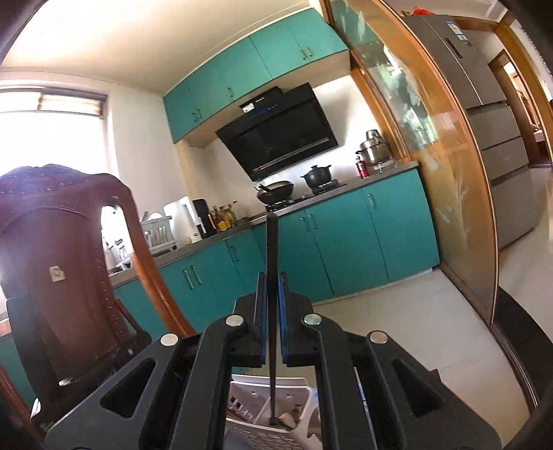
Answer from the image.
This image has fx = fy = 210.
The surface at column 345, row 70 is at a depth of 1.44 m.
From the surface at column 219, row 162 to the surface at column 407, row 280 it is 2.00 m.
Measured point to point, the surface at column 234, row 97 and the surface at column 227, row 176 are 0.81 m apart.
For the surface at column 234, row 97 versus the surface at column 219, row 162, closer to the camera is the surface at column 234, row 97.
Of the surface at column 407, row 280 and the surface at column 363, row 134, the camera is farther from the surface at column 363, row 134.
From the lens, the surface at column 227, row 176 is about 2.07 m away.
